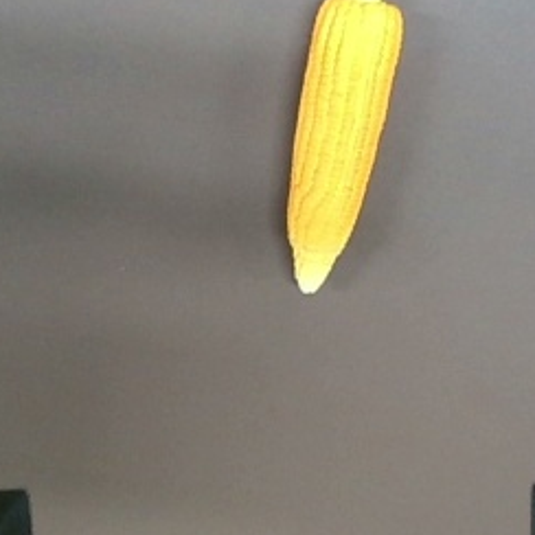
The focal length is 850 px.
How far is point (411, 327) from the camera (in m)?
0.551
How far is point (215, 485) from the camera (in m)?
0.588
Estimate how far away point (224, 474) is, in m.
0.585
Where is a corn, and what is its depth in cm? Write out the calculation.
Location: (358, 36)
Edges: (298, 110), (382, 128)
Size in the image = √((382 − 298)² + (128 − 110)²) = 86 px
True size ≈ 4.9 cm
Distance = focal length × true size / size in the image = 850 × 4.9 / 86 = 48.4 cm
